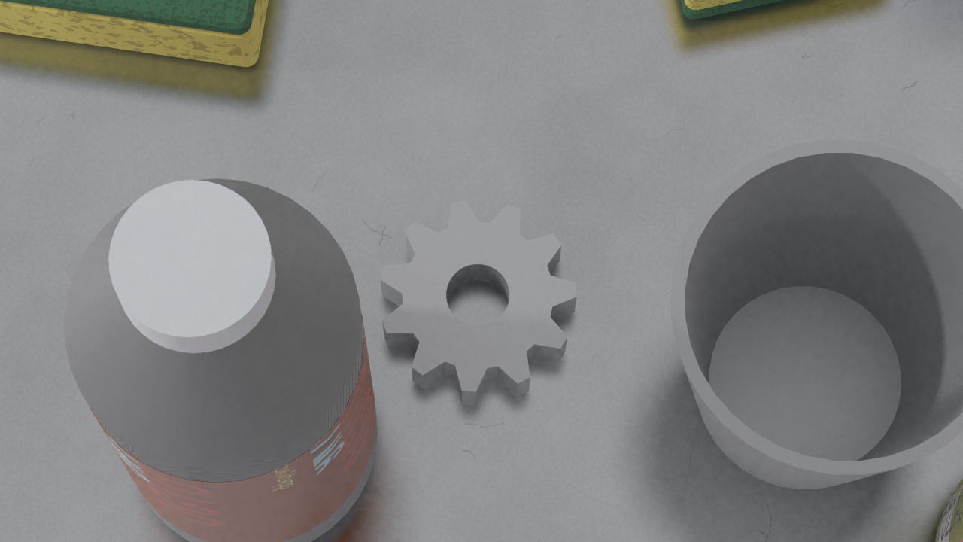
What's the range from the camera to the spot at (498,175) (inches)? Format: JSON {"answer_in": 28.6}
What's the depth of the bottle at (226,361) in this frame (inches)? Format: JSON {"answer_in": 22.4}
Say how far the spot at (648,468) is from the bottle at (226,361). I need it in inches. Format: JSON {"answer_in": 6.6}
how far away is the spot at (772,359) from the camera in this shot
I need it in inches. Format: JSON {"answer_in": 28.0}
